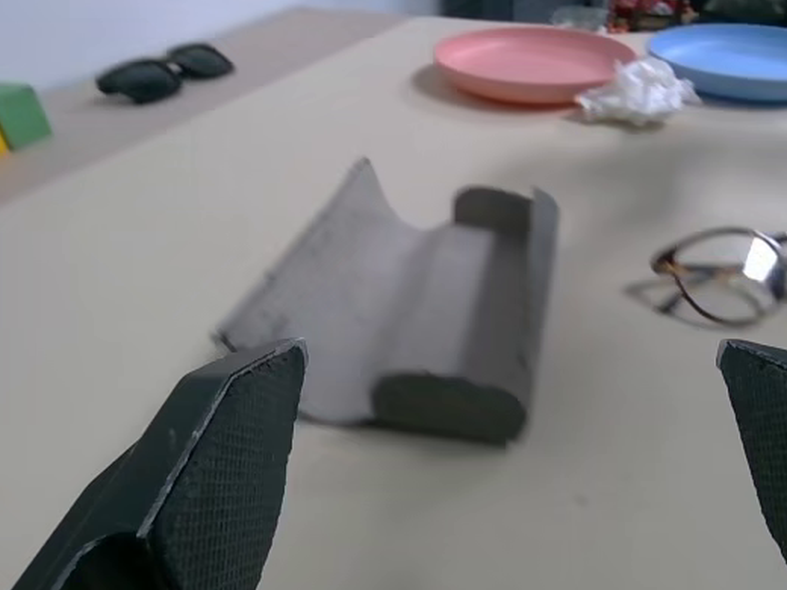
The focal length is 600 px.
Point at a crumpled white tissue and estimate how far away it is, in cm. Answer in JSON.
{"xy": [633, 91], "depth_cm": 46.5}
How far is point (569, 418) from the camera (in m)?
0.222
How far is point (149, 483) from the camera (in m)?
0.061
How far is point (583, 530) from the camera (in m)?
0.186
